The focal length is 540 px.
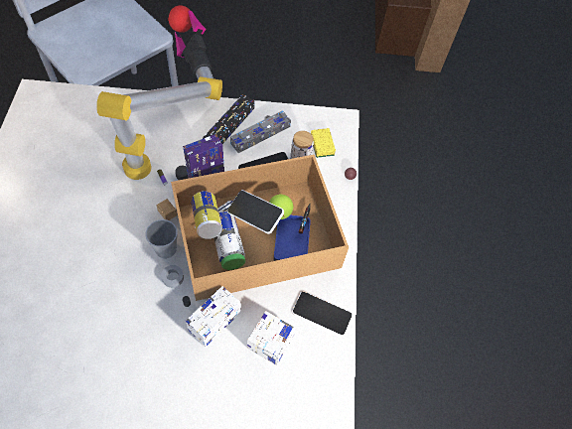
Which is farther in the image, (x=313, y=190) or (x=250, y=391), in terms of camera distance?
(x=313, y=190)

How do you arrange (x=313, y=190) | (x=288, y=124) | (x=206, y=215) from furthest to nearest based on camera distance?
(x=288, y=124)
(x=313, y=190)
(x=206, y=215)

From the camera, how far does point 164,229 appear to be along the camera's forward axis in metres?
1.43

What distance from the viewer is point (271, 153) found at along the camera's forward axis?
165.2cm

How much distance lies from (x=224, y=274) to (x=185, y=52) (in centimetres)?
81.9

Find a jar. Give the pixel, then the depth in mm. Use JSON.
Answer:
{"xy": [301, 144], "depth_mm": 1546}

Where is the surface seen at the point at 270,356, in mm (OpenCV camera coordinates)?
(-36, 338, 1276)

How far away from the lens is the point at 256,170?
4.867ft

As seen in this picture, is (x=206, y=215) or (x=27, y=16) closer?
(x=206, y=215)

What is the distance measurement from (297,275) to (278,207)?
19.0cm

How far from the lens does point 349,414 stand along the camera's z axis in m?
1.26

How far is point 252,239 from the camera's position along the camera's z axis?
1489mm

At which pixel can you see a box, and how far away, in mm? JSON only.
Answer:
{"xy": [232, 118], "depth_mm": 1666}

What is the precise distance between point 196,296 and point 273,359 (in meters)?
0.26

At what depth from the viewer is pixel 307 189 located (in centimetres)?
158.8

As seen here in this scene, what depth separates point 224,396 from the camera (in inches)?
49.86

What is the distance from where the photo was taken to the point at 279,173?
1.53 metres

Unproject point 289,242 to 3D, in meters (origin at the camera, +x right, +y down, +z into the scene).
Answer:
(0.010, 0.078, 1.488)

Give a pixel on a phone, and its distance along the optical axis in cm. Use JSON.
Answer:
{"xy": [322, 314], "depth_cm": 138.3}

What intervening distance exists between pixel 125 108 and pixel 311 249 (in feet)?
1.99
